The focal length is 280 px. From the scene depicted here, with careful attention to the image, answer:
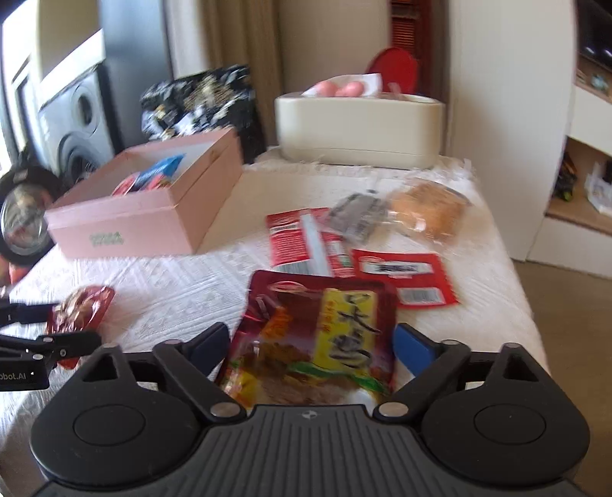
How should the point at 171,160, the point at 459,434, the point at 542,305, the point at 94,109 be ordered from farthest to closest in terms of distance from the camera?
the point at 542,305
the point at 94,109
the point at 171,160
the point at 459,434

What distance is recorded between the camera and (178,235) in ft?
0.748

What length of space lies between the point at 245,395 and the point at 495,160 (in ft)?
3.303

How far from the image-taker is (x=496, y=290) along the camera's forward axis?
18.7cm

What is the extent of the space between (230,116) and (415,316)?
15.38 inches

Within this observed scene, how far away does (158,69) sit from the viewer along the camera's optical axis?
18.34 inches

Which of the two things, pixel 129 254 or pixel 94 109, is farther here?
pixel 94 109

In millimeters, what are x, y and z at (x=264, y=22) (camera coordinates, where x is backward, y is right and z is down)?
(-530, -115, -601)

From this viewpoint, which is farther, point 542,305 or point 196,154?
point 542,305

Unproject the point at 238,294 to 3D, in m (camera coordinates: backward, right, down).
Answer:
(-0.202, -0.052, 0.026)

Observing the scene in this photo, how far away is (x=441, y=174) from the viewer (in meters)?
0.341

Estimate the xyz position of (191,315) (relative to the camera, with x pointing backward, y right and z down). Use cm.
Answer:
(-18.9, -8.5, 4.0)

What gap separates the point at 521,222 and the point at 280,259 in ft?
3.486

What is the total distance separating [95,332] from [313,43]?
2.683 feet

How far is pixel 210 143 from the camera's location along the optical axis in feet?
1.180

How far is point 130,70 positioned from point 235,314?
0.733 meters

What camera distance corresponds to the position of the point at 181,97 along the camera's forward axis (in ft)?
1.274

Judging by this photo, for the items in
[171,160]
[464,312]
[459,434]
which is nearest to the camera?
[459,434]

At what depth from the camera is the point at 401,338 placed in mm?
117

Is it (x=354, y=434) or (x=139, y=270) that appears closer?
(x=354, y=434)

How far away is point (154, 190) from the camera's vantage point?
0.663 feet

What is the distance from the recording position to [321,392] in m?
0.129

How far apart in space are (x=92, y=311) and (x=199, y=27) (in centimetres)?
50.7
